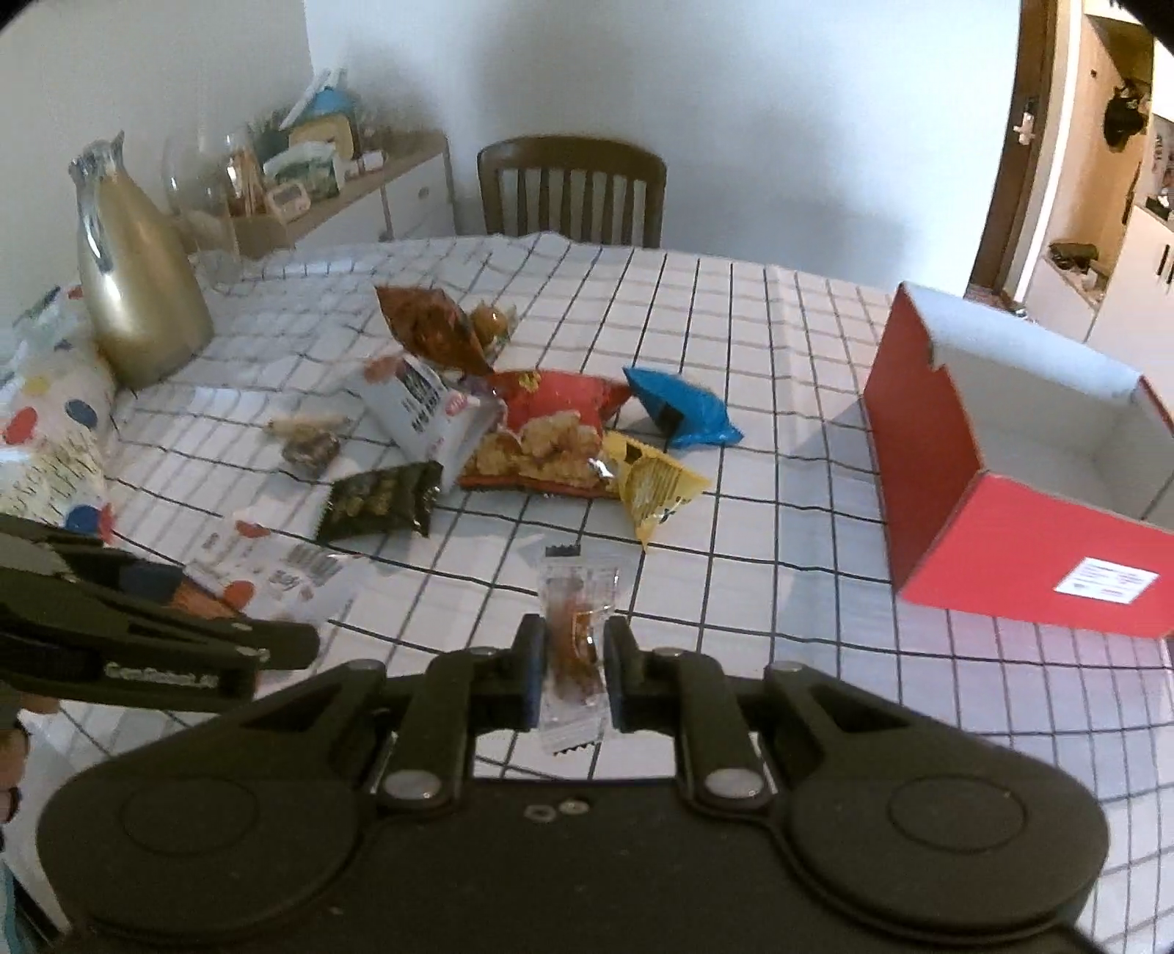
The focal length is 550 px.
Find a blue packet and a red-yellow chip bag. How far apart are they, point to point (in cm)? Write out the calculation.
Blue packet: at (690, 415), depth ≈ 32.2 cm
Red-yellow chip bag: at (548, 442), depth ≈ 31.4 cm
Gap in the image plane ≈ 8.7 cm
Depth gap = 32.2 − 31.4 = 0.8 cm
Straight-line distance = √(gap in the image plane² + depth gap²) = √(8.7² + 0.8²) = 8.7 cm
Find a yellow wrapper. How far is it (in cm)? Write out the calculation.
Position in the image: (654, 485)
Edge pixels: (602, 439), (674, 512)
Size in the image = √((674 − 602)² + (512 − 439)²) = 103 px
True size ≈ 5.7 cm
Distance = focal length × true size / size in the image = 550 × 5.7 / 103 = 30.4 cm
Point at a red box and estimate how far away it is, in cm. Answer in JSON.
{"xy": [1025, 452], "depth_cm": 35.7}
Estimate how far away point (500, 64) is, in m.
0.91
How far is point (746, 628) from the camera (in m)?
0.28
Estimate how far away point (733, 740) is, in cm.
6.7
